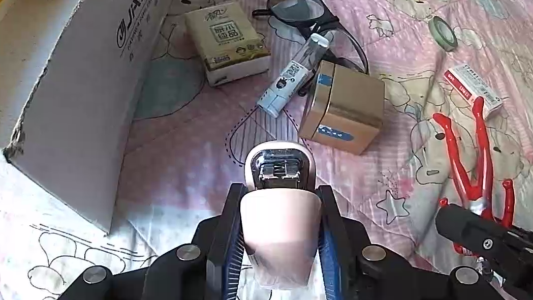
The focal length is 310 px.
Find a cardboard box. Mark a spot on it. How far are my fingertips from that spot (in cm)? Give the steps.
Where the fingertips would meet: pixel (279, 193), depth ≈ 13.1 cm
Cardboard box: pixel (344, 108), depth ≈ 20.8 cm
Ahead = object depth - fingertip depth = 20.8 - 13.1 = 7.7 cm
Right of the fingertips ≈ 4.3 cm
Down from the fingertips ≈ -3.7 cm
Straight-line distance = √(ahead² + right² + down²) = √(7.7² + 4.3² + (-3.7)²) = 9.6 cm
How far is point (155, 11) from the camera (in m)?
0.235
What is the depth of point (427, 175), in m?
0.242
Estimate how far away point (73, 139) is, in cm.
12.0
